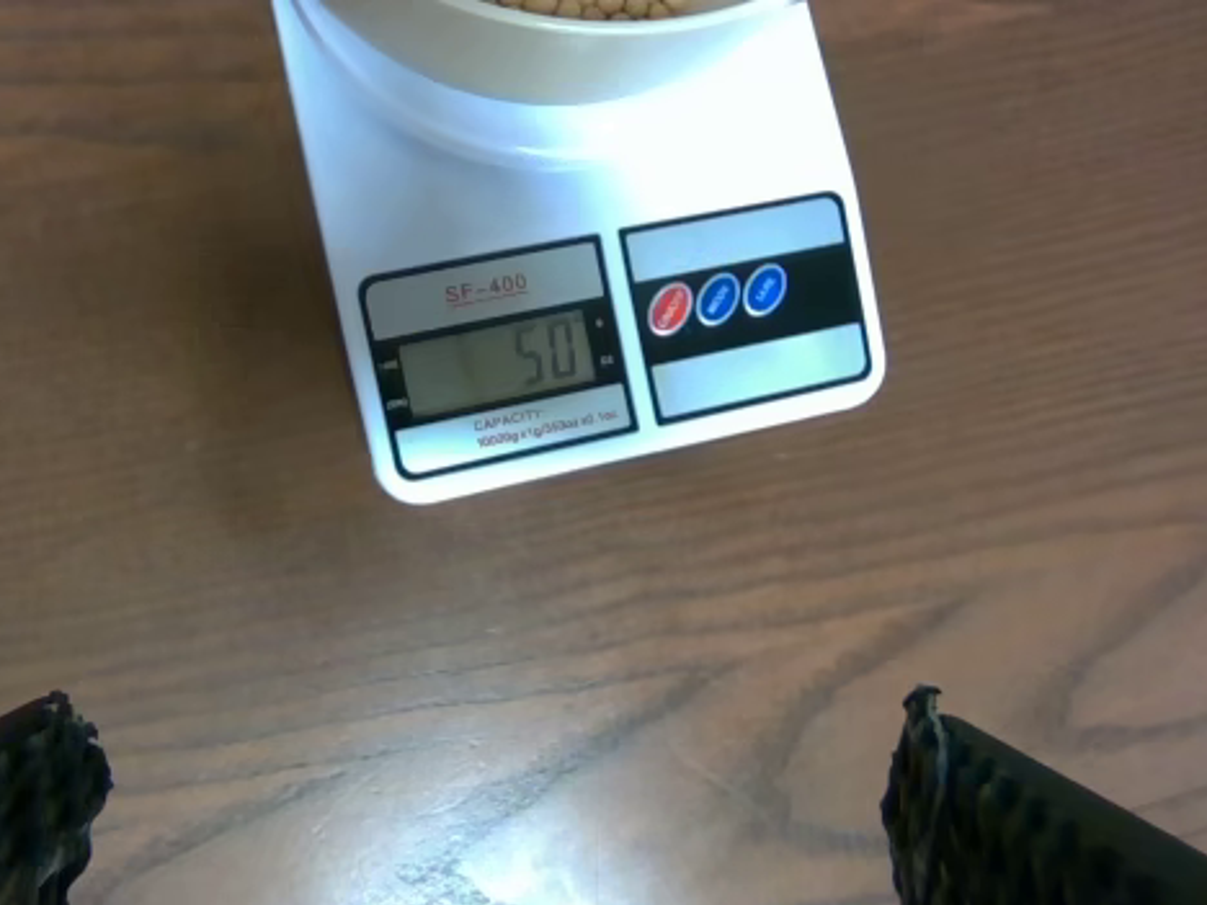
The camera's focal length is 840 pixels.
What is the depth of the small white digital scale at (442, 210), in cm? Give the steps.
Real span ≈ 15.0 cm
Edges: (327, 258), (844, 146)
Span in the image = sqrt((844 - 327)^2 + (258 - 146)^2) = 529 px
Depth = focal length * real span / span in the image = 840 * 15.0 / 529 = 23.8 cm
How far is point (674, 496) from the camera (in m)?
0.248
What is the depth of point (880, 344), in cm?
24.1
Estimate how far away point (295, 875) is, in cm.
22.6
